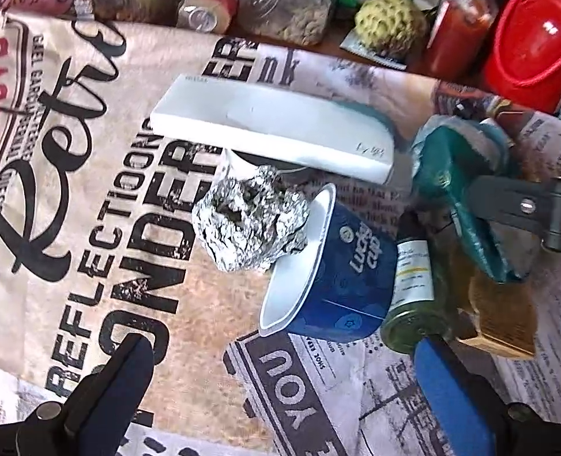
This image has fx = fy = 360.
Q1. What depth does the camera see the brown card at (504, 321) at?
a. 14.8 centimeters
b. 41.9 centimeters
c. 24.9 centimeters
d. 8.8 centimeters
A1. a

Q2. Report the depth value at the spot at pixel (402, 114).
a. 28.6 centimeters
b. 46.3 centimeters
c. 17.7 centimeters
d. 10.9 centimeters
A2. a

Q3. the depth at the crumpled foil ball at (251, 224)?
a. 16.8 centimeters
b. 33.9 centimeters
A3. a

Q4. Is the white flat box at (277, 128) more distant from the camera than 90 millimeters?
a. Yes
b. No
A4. a

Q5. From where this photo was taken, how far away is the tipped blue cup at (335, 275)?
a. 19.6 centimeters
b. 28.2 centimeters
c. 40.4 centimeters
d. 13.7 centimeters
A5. d

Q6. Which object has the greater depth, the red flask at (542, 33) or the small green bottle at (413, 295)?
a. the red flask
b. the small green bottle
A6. a

